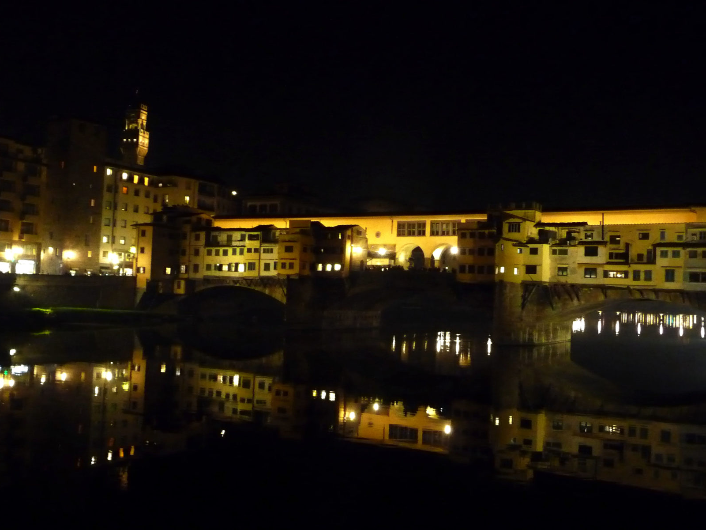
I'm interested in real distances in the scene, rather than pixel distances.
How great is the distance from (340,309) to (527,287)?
1747cm

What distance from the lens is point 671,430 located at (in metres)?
22.7

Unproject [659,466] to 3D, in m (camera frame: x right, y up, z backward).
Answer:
(8.47, -5.57, -17.99)

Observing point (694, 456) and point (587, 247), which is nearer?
point (694, 456)

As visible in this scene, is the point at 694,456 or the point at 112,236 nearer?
the point at 694,456

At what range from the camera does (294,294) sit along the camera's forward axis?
191ft

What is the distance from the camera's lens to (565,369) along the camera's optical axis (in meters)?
38.4

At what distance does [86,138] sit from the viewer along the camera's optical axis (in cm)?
6799

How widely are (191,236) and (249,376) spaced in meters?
36.0

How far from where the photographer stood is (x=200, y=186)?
258 ft

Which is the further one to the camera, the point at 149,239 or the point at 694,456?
the point at 149,239

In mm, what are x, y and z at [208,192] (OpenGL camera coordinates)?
(-17402, 8746, -79381)

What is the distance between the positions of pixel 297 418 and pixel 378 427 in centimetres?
306

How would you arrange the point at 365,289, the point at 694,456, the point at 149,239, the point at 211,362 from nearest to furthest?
the point at 694,456 < the point at 211,362 < the point at 365,289 < the point at 149,239

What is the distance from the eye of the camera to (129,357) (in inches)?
1453

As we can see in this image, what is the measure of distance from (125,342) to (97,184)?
30719 millimetres

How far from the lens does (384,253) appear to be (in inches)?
2354

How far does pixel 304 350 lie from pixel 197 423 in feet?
77.6

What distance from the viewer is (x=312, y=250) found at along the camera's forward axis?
59730 mm

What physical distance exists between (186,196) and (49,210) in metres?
15.3

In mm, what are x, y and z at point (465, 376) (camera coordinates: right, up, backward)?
(6081, -6007, -35273)

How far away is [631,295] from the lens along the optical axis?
146 feet

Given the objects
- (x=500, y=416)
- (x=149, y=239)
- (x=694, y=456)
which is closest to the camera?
(x=694, y=456)
